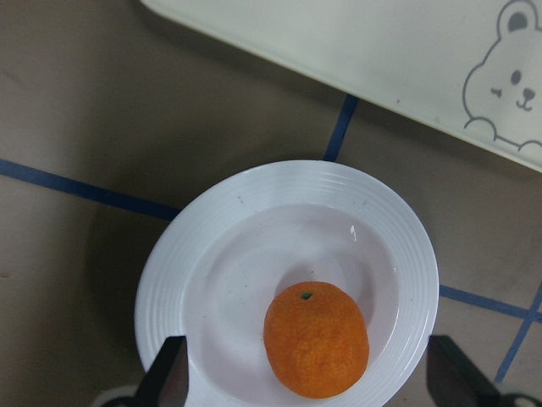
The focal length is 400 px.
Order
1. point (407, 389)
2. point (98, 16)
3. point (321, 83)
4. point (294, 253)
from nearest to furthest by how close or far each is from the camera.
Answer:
point (98, 16) < point (321, 83) < point (294, 253) < point (407, 389)

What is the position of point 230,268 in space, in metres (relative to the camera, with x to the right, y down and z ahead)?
(-0.031, 0.043, 0.260)

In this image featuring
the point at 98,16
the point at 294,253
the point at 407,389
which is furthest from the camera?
the point at 407,389

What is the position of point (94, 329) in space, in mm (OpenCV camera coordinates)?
(-121, 84, 261)

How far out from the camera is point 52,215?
235mm

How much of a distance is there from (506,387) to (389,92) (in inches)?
12.44

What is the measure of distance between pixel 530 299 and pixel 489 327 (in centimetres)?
4.4

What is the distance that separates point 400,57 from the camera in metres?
0.26

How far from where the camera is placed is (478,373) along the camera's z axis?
118 millimetres

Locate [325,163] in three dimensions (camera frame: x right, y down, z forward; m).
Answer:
(0.029, -0.024, 0.244)

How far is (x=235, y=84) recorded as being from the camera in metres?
0.24

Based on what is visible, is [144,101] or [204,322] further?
[204,322]

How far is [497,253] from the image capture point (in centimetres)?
32.8

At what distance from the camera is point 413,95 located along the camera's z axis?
10.42 inches

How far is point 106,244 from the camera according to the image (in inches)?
9.70

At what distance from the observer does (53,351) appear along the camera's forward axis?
25.6 centimetres

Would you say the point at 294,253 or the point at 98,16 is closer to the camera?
the point at 98,16

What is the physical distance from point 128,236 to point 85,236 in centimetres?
2.5

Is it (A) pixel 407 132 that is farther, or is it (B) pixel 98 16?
(A) pixel 407 132

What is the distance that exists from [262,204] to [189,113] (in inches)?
2.74

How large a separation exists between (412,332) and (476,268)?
0.282ft

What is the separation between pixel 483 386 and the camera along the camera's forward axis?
4.41 inches

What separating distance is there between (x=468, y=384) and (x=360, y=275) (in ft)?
0.57
